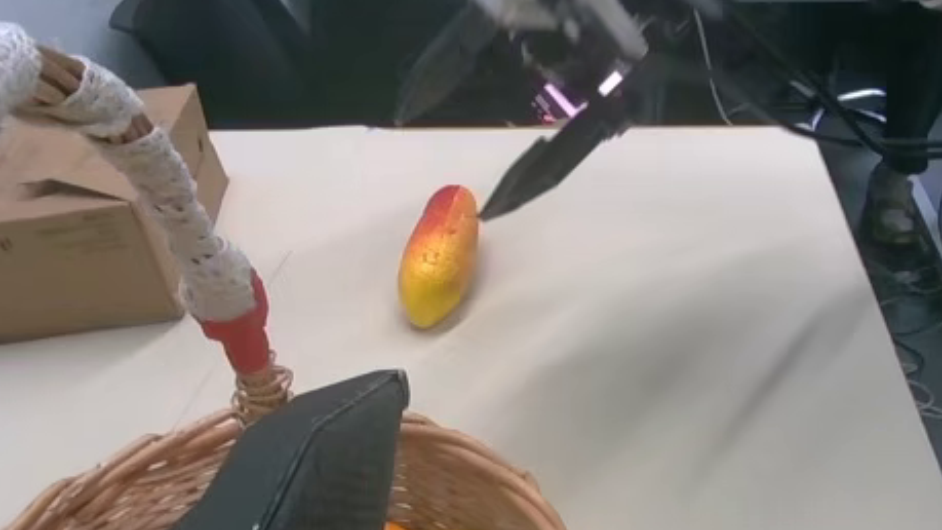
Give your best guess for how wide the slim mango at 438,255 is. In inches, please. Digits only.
2.0
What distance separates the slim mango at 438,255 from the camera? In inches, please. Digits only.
20.0
